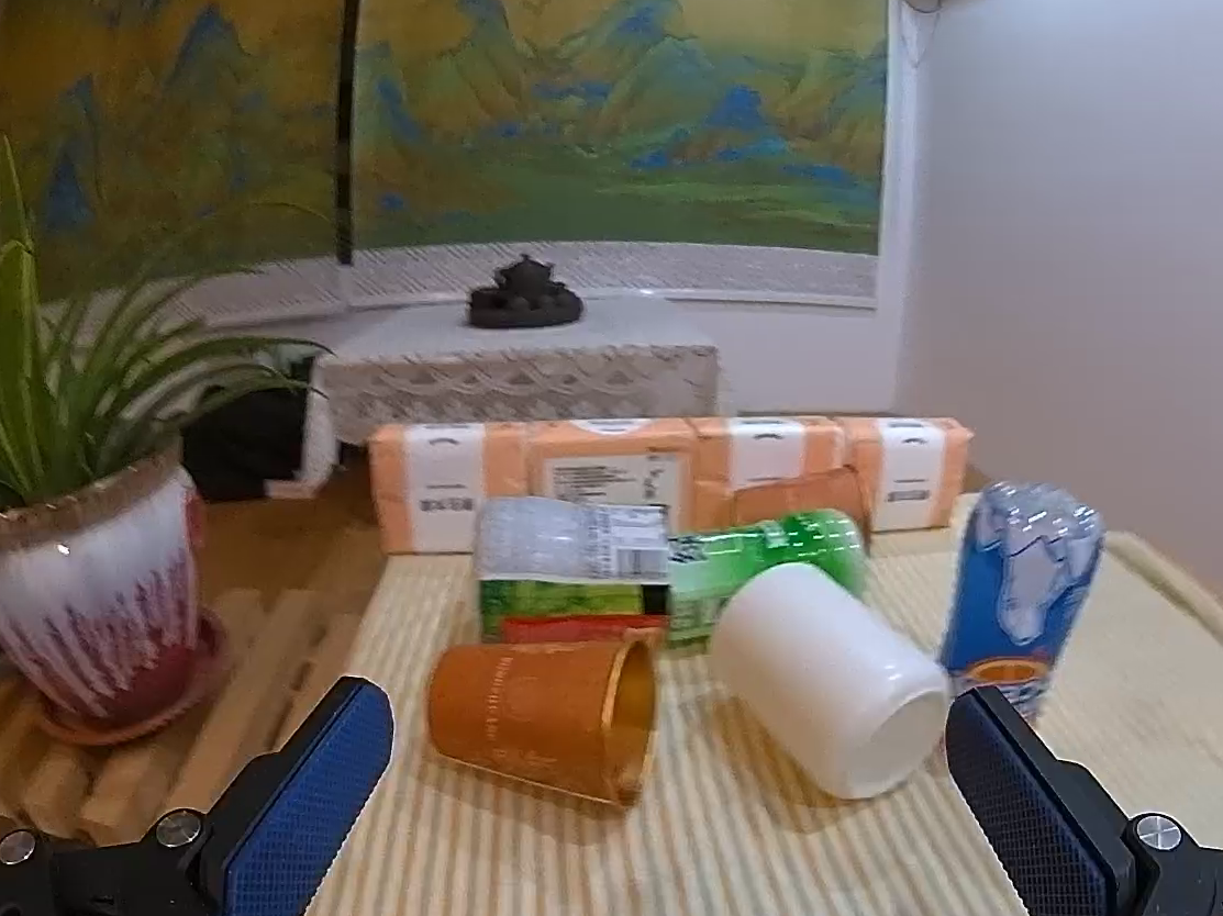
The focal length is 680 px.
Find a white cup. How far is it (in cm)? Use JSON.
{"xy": [846, 694], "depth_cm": 24.4}
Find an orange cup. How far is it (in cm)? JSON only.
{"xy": [547, 714], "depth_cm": 23.6}
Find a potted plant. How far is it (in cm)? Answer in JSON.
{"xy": [96, 585], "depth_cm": 22.8}
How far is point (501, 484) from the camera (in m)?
0.446
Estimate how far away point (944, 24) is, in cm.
141.5
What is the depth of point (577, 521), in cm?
33.6
